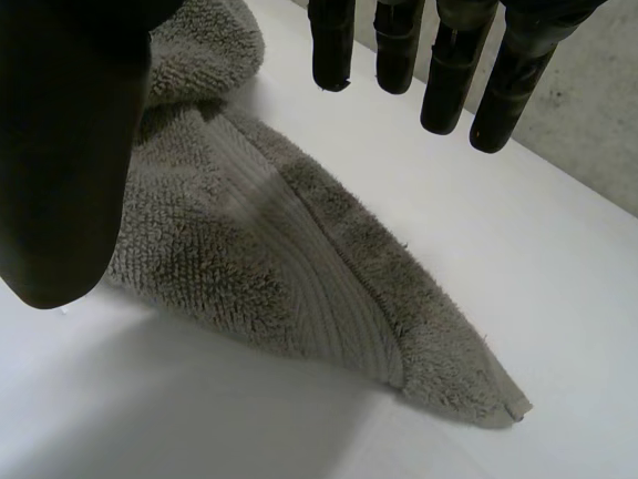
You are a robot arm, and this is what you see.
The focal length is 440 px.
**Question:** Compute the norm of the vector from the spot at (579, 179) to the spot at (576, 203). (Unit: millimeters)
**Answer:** 106 mm

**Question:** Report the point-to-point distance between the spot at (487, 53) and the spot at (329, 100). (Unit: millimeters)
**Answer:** 300 mm

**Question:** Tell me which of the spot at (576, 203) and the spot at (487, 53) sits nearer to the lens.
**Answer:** the spot at (576, 203)

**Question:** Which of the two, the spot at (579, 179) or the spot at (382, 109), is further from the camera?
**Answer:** the spot at (579, 179)

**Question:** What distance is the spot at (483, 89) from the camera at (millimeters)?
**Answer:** 622 mm

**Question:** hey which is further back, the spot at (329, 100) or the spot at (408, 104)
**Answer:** the spot at (408, 104)

